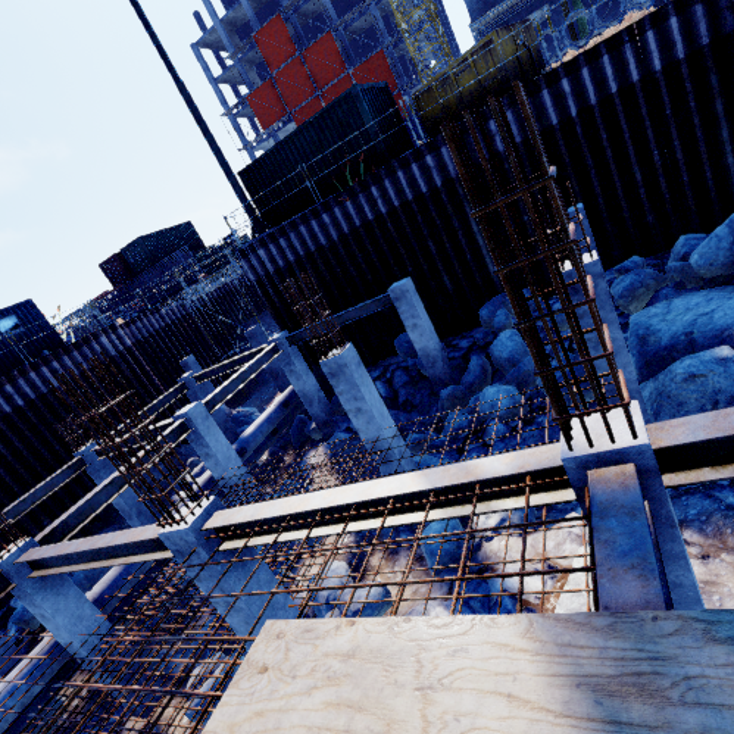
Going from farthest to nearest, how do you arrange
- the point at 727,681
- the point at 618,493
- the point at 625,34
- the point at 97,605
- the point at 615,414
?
the point at 625,34, the point at 97,605, the point at 615,414, the point at 618,493, the point at 727,681

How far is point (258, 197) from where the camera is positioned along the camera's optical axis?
19004 millimetres

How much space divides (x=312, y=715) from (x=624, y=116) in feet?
48.7

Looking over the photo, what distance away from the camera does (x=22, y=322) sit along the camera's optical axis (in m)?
21.2

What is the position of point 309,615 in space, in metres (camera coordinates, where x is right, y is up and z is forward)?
(-1.26, -5.48, 10.14)

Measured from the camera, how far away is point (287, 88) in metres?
51.7

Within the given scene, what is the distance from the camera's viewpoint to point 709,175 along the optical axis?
12474mm

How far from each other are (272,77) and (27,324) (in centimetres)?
4332

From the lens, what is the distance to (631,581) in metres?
2.56

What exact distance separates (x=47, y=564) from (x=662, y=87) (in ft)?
56.0

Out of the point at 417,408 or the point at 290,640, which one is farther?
the point at 417,408

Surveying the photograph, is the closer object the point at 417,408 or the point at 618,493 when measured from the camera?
the point at 618,493

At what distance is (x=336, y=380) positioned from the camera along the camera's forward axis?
33.3 ft

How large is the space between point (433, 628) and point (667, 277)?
11461 mm

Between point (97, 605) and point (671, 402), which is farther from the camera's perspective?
point (97, 605)

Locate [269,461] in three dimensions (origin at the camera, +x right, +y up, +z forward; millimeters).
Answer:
(-3988, -3910, 19289)

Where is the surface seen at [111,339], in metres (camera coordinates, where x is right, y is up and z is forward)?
(-11.73, 1.24, 21.79)

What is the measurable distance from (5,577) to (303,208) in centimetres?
1460

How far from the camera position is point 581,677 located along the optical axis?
2.20 m

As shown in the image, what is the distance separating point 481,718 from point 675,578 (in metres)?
2.39

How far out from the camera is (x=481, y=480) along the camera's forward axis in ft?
13.2

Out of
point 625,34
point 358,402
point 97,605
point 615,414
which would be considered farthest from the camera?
point 625,34

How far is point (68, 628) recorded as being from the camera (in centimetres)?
856
